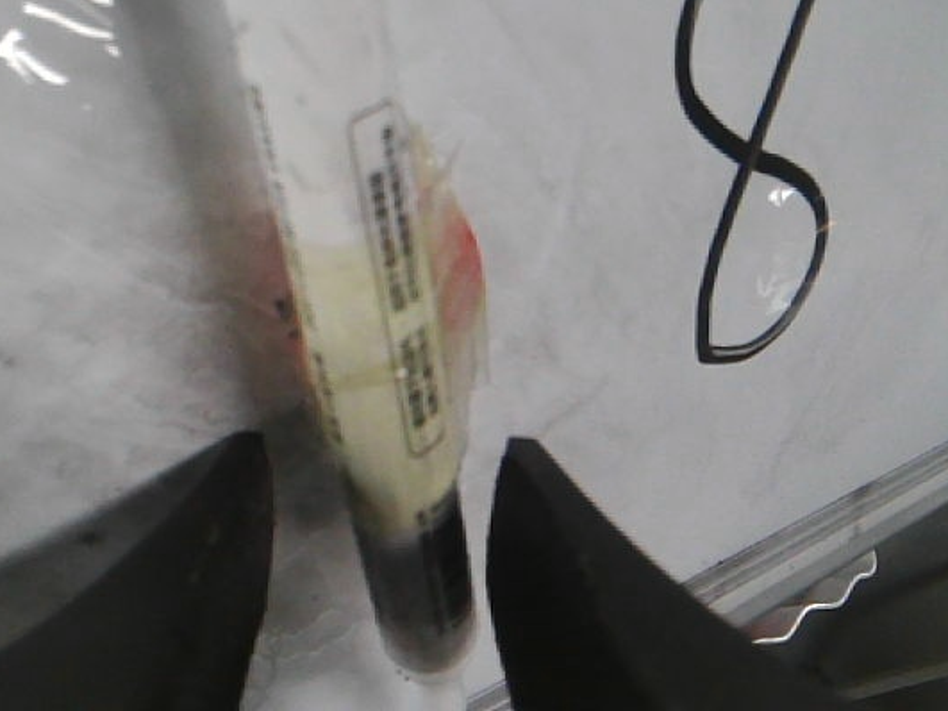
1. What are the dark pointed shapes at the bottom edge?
The gripper's fingers
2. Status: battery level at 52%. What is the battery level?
The battery level is 52%.
3. Gripper-to-marker located at [345, 211] alignment offset, please.
Left by 0.3 centimetres / up by 4.3 centimetres.
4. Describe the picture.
A dark two-fingered gripper is over a pale printed tube-like object with a dark end, with something red behind it and a black looped shape nearby.
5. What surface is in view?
A pale, marble-patterned surface
6. Where along the depth axis is the marker located at [345, 211], counting from the camera?
~9.0 centimetres.
